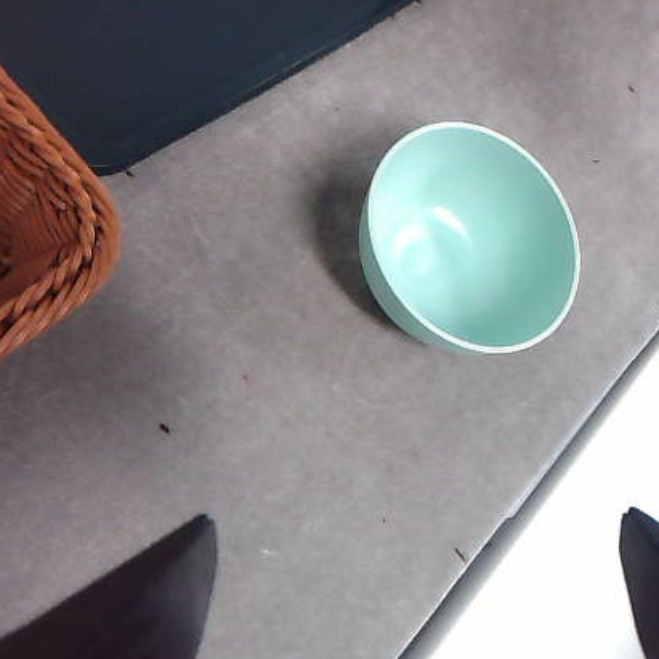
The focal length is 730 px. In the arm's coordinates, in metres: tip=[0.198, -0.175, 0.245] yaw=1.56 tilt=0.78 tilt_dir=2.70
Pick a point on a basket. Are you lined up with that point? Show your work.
Basket: pixel (8, 226)
Going straight down, the gripper lands at: (228, 582)
Error right in the picture: about -0.103 m
Error up in the picture: about 0.135 m
Picture right, in the arm's axes = (cos(yaw), sin(yaw)) = (cos(1.56), sin(1.56)) = (0.011, 1.000)
Picture up, in the arm's axes = (-sin(yaw), cos(yaw)) = (-1.000, 0.011)
Move = error right * picture right + error up * picture up = -0.103 * (0.011, 1.000) + 0.135 * (-1.000, 0.011) = (-0.136, -0.102) m
Target = tip + move = (0.198, -0.175) + (-0.136, -0.102) = (0.062, -0.277) m
Distance to move = sqrt((-0.136)^2 + (-0.102)^2) = 0.170 m
Lined up (within 0.02 m)? 0.170 >= 0.02, so no
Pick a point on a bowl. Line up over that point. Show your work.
Bowl: pixel (467, 231)
Going straight down, the gripper lands at: (228, 582)
Error right in the picture: about 0.116 m
Error up in the picture: about 0.191 m
Picture right, in the arm's axes = (cos(yaw), sin(yaw)) = (cos(1.56), sin(1.56)) = (0.011, 1.000)
Picture up, in the arm's axes = (-sin(yaw), cos(yaw)) = (-1.000, 0.011)
Move = error right * picture right + error up * picture up = 0.116 * (0.011, 1.000) + 0.191 * (-1.000, 0.011) = (-0.190, 0.118) m
Target = tip + move = (0.198, -0.175) + (-0.190, 0.118) = (0.008, -0.057) m
Distance to move = sqrt((-0.190)^2 + 0.118^2) = 0.224 m
Lined up before moving (within 0.02 m)? 0.224 >= 0.02, so no
